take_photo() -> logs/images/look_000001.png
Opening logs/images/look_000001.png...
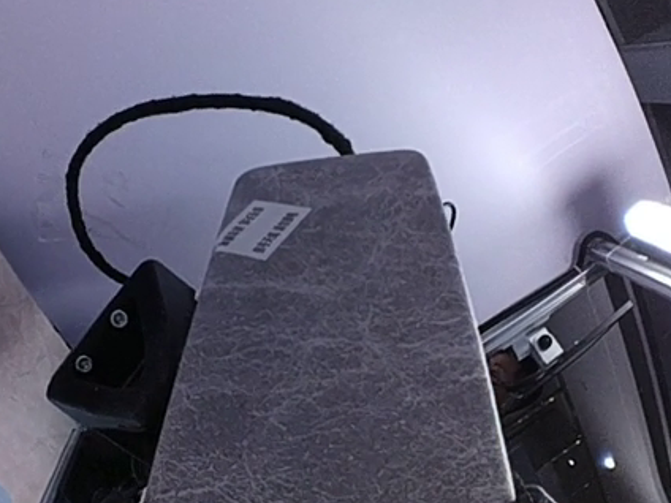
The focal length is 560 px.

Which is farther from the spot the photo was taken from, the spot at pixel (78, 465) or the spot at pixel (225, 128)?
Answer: spot at pixel (225, 128)
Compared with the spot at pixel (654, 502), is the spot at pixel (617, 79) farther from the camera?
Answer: No.
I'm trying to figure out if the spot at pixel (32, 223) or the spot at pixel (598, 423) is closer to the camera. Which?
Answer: spot at pixel (32, 223)
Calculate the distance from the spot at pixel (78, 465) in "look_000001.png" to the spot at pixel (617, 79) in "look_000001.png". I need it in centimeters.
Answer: 92.7
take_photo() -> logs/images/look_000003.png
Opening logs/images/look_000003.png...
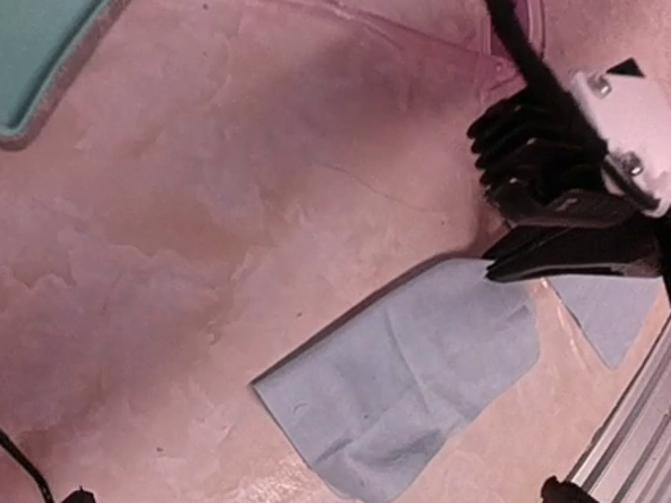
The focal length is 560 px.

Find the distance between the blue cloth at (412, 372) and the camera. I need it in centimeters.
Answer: 23.6
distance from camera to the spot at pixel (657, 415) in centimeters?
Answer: 29.7
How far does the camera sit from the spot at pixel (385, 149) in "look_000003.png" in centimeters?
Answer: 24.9
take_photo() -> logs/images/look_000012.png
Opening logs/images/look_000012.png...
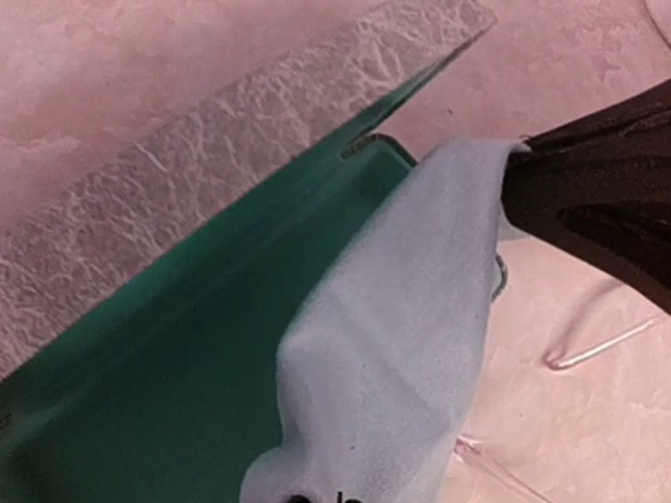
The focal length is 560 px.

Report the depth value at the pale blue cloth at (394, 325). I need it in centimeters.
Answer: 10.3
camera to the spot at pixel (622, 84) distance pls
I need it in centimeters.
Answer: 27.3
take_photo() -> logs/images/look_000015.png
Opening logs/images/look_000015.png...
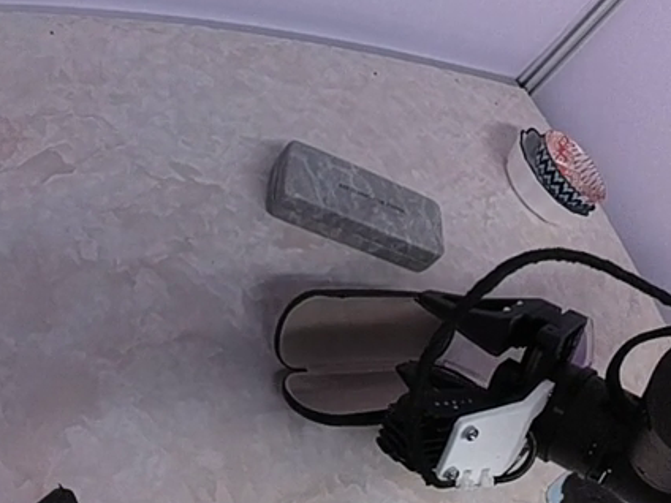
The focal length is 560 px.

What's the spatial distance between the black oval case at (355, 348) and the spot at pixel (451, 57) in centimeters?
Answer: 59.8
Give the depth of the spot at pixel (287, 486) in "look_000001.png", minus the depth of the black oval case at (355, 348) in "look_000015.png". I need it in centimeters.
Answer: -31.7
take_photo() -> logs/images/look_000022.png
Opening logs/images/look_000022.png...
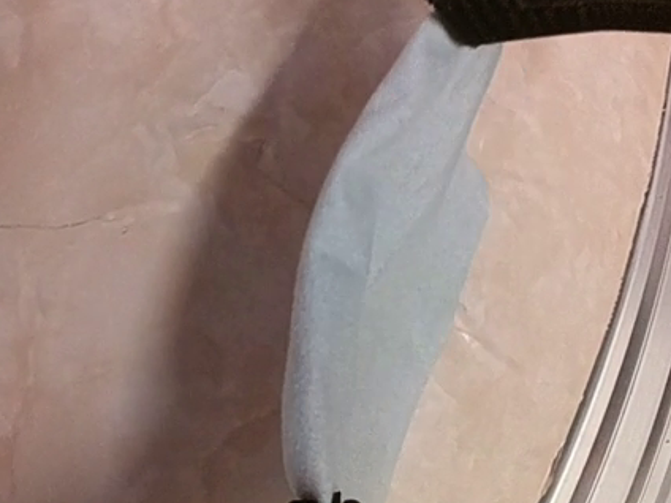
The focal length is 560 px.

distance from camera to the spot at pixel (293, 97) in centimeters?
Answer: 15.3
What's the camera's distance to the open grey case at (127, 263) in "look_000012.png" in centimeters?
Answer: 7.5
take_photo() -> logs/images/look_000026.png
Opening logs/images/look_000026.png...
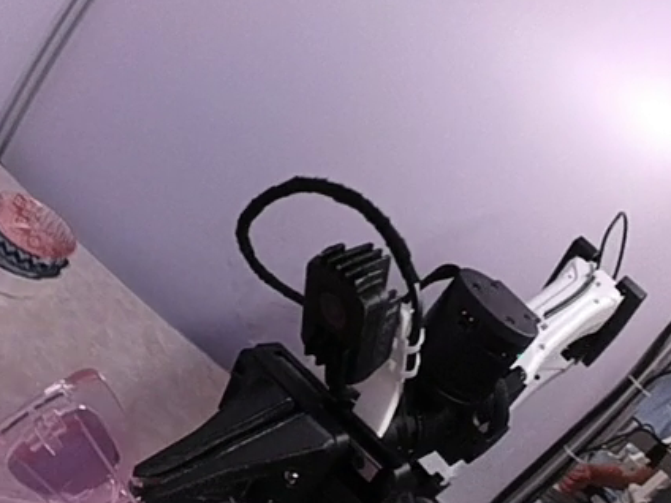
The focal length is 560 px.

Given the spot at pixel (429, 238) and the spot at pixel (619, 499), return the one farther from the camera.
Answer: spot at pixel (619, 499)
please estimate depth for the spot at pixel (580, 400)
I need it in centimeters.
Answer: 77.0
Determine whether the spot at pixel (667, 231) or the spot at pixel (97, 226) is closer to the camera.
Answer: spot at pixel (667, 231)
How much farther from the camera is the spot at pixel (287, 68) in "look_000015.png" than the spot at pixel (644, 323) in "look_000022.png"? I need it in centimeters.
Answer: 39.9
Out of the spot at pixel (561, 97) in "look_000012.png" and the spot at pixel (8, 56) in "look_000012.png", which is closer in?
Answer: spot at pixel (8, 56) in "look_000012.png"
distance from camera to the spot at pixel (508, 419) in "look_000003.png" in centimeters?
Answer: 25.2
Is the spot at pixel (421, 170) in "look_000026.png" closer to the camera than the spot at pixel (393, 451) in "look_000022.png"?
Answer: No.
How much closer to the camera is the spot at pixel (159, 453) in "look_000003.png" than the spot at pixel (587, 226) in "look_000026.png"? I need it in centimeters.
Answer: 53.3
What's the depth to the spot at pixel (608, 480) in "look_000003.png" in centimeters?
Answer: 27.3
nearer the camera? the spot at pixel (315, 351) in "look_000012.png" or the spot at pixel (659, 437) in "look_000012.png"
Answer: spot at pixel (315, 351) in "look_000012.png"
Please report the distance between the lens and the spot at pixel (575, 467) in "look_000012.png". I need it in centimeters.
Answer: 18.5
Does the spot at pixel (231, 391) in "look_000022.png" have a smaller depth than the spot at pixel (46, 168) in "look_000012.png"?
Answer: Yes.
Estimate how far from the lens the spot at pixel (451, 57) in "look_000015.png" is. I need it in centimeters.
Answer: 83.8
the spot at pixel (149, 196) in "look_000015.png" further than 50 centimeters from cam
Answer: No.
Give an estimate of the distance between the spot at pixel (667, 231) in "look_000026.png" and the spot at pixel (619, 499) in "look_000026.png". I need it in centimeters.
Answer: 91.0
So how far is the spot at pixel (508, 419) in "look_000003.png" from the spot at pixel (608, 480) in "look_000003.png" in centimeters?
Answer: 8.9
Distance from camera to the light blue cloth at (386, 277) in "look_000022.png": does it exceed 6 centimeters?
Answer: Yes.
